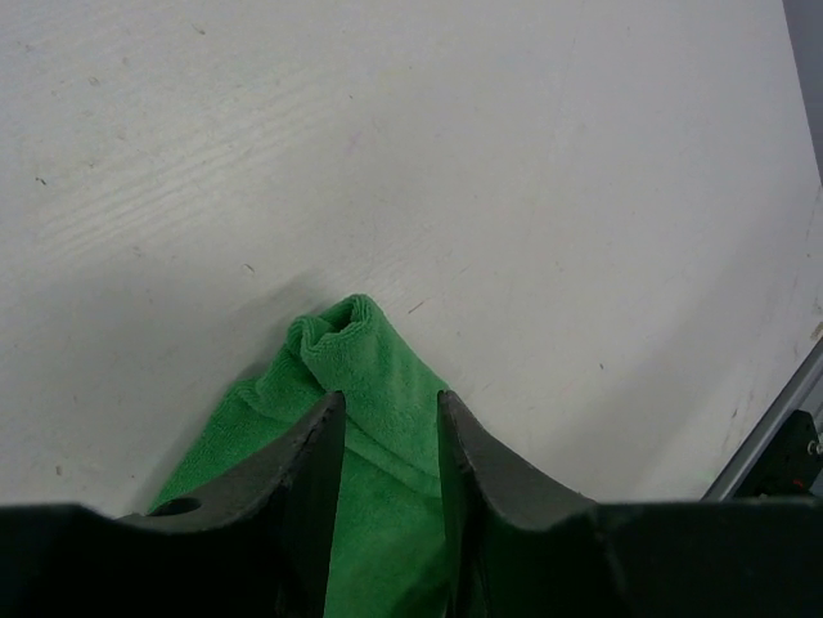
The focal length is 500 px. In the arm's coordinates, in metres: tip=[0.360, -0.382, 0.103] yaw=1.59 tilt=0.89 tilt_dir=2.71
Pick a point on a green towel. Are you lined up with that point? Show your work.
Green towel: at (387, 547)
Where the gripper would land if lowered vertically: (331, 367)
Gap right in the picture ~ 0.035 m
Gap up in the picture ~ -0.095 m
Picture right, in the arm's axes = (cos(yaw), sin(yaw)) = (cos(1.59), sin(1.59)) = (-0.019, 1.000)
Picture up, in the arm's axes = (-sin(yaw), cos(yaw)) = (-1.000, -0.019)
Move = gap right * picture right + gap up * picture up = 0.035 * (-0.019, 1.000) + (-0.095) * (-1.000, -0.019) = (0.094, 0.037) m
Goal = tip + move = (0.360, -0.382) + (0.094, 0.037) = (0.454, -0.345) m
Length of the move = sqrt(0.094**2 + 0.037**2) = 0.101 m
Lined up (within 0.02 m)? 0.101 >= 0.02, so no
